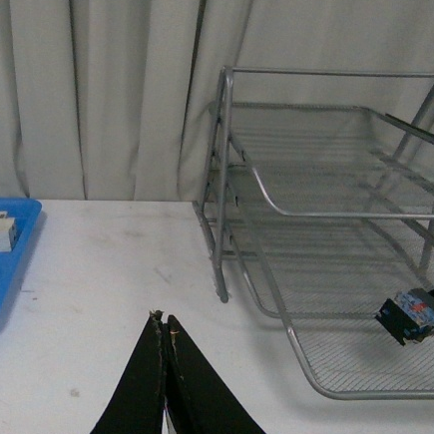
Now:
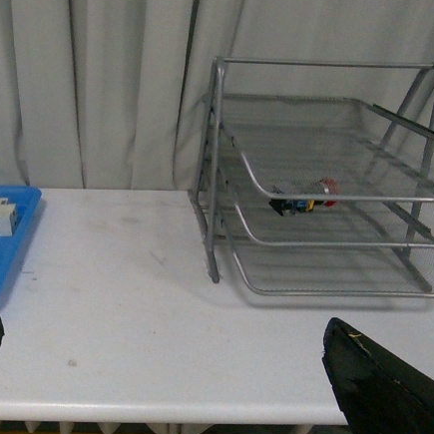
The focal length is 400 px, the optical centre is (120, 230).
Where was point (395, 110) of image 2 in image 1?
[409, 120]
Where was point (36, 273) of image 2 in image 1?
[36, 292]
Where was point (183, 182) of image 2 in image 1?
[187, 192]
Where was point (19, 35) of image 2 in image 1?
[18, 43]
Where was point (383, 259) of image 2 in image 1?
[401, 278]
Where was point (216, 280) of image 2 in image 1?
[224, 300]
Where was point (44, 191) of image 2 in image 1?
[44, 202]
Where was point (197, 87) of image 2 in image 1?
[202, 96]
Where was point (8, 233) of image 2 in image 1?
[7, 249]
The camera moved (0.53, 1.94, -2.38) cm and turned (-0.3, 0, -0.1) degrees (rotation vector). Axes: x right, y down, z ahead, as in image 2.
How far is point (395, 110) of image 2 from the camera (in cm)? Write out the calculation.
Match in image 1: (409, 120)
Lens distortion: too large to triangulate
Depth by eye: about 63.3 cm
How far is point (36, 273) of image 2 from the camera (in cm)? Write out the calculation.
Match in image 1: (36, 292)
Lens distortion: small
With the camera's turn undone = (36, 292) rotated by (0.3, 0, 0.1) degrees = (36, 290)
Disparity in y = 290 - 273 = 17 px
Pixels from centre = 290 - 230 = 60 px
Depth = (focal length * move down - pixels from centre * move ahead) / disparity = (400 * 1.94 - 60 * (-2.38)) / 17 = (776 - (-142.8)) / 17 = 918.8 / 17 = 54.0 cm
